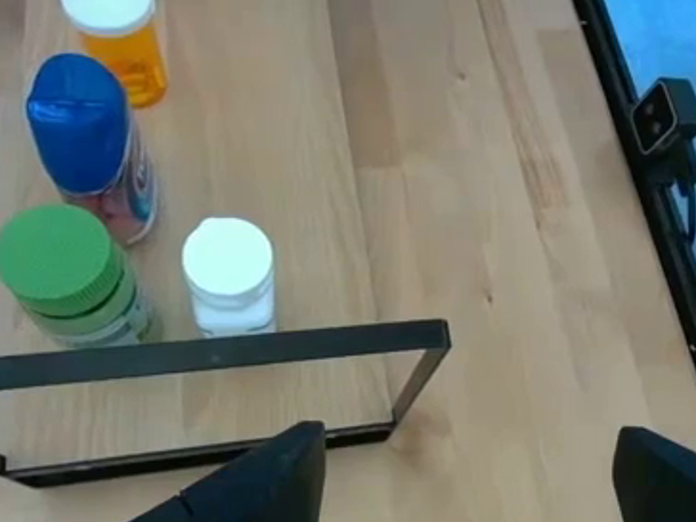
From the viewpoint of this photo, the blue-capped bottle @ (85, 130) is 0.278 metres away.
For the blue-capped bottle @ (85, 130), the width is 0.045 metres.
